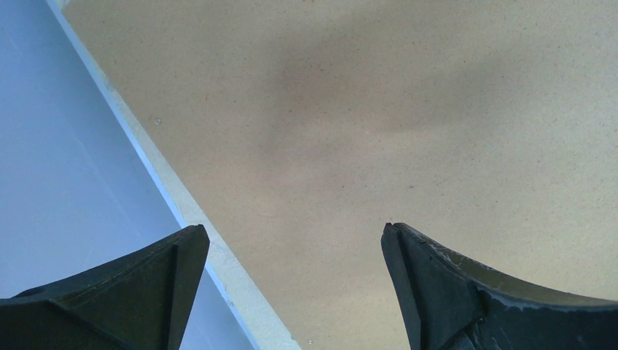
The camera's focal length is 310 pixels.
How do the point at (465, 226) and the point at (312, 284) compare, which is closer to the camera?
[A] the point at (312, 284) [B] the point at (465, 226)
[B]
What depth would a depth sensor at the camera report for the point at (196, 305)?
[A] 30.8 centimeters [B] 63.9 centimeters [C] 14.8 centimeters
[A]
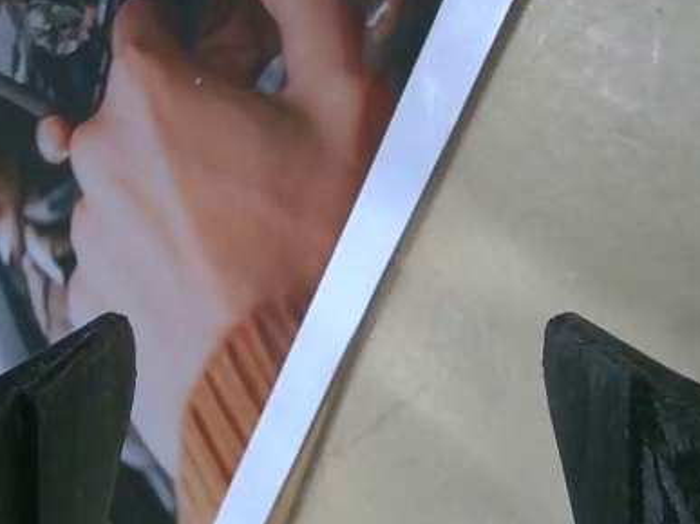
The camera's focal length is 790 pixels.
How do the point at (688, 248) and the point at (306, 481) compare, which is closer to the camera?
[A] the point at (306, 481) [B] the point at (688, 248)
[B]
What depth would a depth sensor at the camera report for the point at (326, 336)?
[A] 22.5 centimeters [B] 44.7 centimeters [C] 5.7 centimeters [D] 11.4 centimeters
[A]
